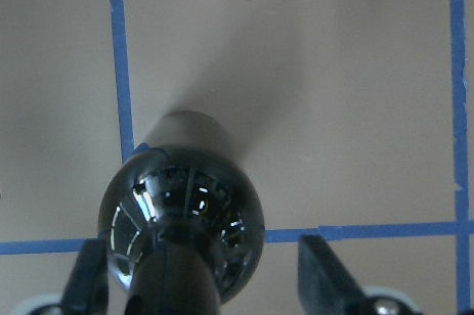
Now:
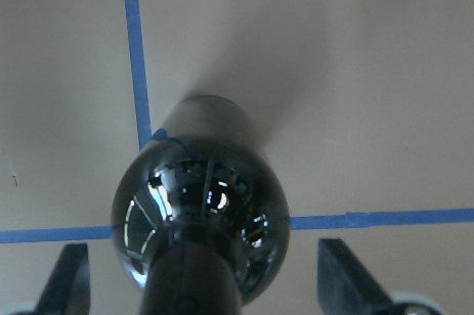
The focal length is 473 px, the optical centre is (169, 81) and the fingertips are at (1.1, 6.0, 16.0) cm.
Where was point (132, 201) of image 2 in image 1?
[118, 207]
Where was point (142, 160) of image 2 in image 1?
[127, 169]
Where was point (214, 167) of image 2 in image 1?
[195, 174]
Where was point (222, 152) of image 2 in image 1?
[203, 161]
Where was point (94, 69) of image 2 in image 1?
[80, 84]
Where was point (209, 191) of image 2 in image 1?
[191, 196]
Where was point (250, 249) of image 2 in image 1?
[228, 249]
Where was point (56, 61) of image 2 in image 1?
[43, 77]
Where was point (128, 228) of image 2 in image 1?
[114, 232]
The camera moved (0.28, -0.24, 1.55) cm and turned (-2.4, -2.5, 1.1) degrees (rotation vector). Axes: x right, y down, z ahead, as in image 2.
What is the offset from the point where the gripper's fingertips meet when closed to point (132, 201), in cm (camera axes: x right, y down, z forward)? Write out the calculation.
Match in image 1: (118, 207)
Lens distortion: small
Without the rotation = (118, 207) rotated by (2.4, 2.5, -1.1) degrees = (141, 186)
Parallax in y = 186 - 201 = -15 px
Pixels from centre = 186 - 81 = 105 px
Depth = (focal length * move down - pixels from centre * move ahead) / parallax = (473 * (-0.24) - 105 * 1.55) / (-15) = (-113.52 - 162.75) / (-15) = -276.27 / (-15) = 18.4 cm
Right of the camera = (x - centre x) * depth / focal length = (132 - 169) * 18.4 / 473 = -1.4 cm
Down from the camera = (y - centre y) * depth / focal length = (201 - 81) * 18.4 / 473 = 4.7 cm
Offset = (right, down, depth) - fingertips = (-1.4, 4.7, 18.4) - (1.1, 6.0, 16.0) = (-2.5, -1.3, 2.4) cm
Would the fingertips close on that exact spot? no
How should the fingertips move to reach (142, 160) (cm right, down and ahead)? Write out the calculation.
Match in image 1: (127, 169)
Lens distortion: small
Without the rotation = (127, 169) rotated by (2.4, 2.5, -1.1) degrees = (149, 149)
Parallax in y = 149 - 160 = -11 px
Pixels from centre = 149 - 81 = 68 px
Depth = (focal length * move down - pixels from centre * move ahead) / parallax = (473 * (-0.24) - 68 * 1.55) / (-11) = (-113.52 - 105.4) / (-11) = -218.92 / (-11) = 19.9 cm
Right of the camera = (x - centre x) * depth / focal length = (142 - 169) * 19.9 / 473 = -1.1 cm
Down from the camera = (y - centre y) * depth / focal length = (160 - 81) * 19.9 / 473 = 3.3 cm
Offset = (right, down, depth) - fingertips = (-1.1, 3.3, 19.9) - (1.1, 6.0, 16.0) = (-2.2, -2.7, 3.9) cm
Would the fingertips close on that exact spot? no
